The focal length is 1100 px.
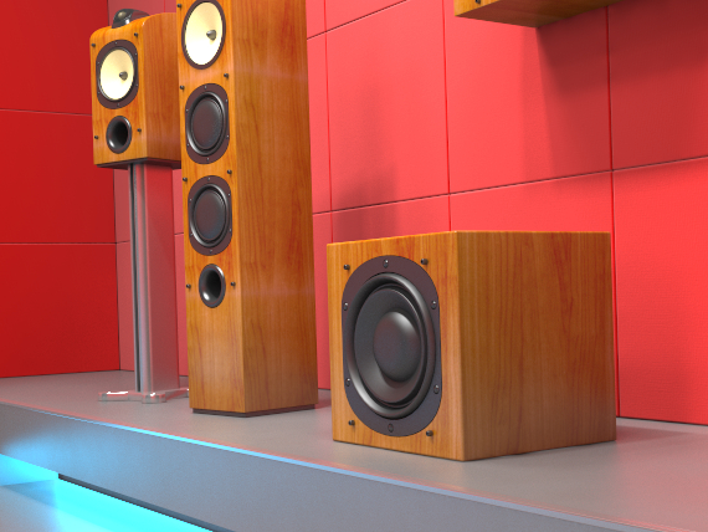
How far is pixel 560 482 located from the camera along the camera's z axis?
1512mm

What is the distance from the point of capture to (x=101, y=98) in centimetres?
296

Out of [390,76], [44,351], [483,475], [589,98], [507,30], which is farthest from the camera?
[44,351]

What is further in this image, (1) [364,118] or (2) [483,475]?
(1) [364,118]

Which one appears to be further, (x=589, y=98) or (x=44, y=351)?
(x=44, y=351)

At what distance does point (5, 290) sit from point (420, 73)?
2.02 metres

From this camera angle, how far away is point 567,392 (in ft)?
6.07

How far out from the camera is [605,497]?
1397 mm

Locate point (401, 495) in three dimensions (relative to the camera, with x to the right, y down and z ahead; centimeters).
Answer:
(7, 32, 155)

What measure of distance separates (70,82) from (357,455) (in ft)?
9.29

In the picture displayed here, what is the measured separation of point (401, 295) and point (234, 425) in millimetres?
631

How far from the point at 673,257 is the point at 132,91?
1.48 meters

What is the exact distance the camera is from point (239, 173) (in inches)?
96.3

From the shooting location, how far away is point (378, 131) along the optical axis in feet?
9.51

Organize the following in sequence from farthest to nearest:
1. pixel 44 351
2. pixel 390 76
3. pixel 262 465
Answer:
pixel 44 351, pixel 390 76, pixel 262 465

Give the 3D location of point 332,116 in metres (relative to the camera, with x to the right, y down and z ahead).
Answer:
(-0.06, -0.41, 3.07)

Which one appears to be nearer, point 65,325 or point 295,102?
point 295,102

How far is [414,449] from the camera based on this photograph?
1.81 m

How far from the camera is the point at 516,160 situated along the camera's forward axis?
2.49 meters

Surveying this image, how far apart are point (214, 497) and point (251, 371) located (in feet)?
1.58

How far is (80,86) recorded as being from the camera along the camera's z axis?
424 cm

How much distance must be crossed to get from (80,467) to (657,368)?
132cm

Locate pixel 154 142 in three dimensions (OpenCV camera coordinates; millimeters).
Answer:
(-525, -325, 2888)
